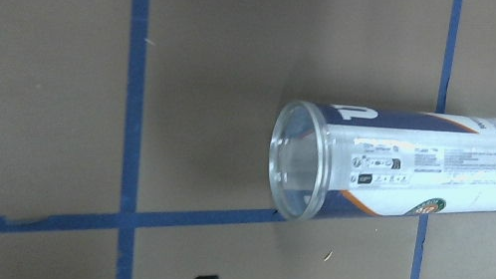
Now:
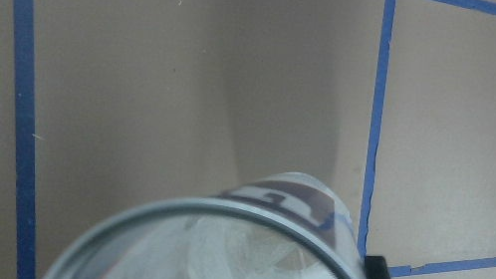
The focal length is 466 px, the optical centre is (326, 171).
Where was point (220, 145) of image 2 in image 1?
[311, 66]
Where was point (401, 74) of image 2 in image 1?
[473, 9]
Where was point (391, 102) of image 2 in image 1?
[463, 36]
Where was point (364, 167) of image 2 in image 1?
[436, 100]
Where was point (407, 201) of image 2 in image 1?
hidden
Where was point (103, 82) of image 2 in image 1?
out of view
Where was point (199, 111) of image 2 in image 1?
[295, 29]
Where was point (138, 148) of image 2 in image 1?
[239, 62]
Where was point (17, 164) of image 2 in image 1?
[129, 68]
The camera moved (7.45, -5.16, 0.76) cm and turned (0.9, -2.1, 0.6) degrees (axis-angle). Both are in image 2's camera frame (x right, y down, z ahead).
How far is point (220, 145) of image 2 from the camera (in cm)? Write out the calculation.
Same point in image 1: (311, 66)
Lens distortion: small
With the camera's turn undone = (311, 66) rotated by (-0.9, 2.1, -0.6) degrees = (327, 74)
Parallax in x = 327 - 220 = 107 px
Pixels from centre = 327 - 326 = 1 px
Depth = (focal length * move right - pixels from centre * move ahead) / parallax = (466 * 7.45 - 1 * 0.76) / 107 = (3471.7 - 0.76) / 107 = 3470.94 / 107 = 32.4 cm
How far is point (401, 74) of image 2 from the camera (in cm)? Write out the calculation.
Same point in image 1: (473, 9)
Lens distortion: small
With the camera's turn undone = (473, 9) rotated by (-0.9, 2.1, -0.6) degrees = (489, 14)
Parallax in x = 489 - 401 = 88 px
Pixels from centre = 489 - 326 = 163 px
Depth = (focal length * move right - pixels from centre * move ahead) / parallax = (466 * 7.45 - 163 * 0.76) / 88 = (3471.7 - 123.88) / 88 = 3347.82 / 88 = 38.0 cm
